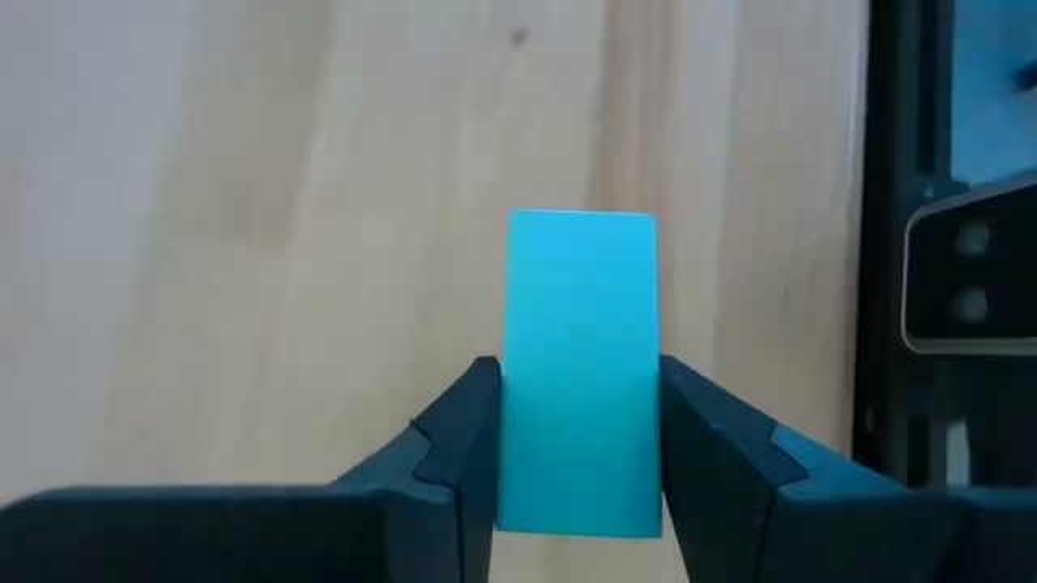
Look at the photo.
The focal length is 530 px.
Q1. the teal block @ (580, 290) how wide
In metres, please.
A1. 0.029 metres

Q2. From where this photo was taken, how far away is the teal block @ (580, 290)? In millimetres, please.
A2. 101 millimetres

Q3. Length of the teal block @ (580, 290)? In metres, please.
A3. 0.060 metres

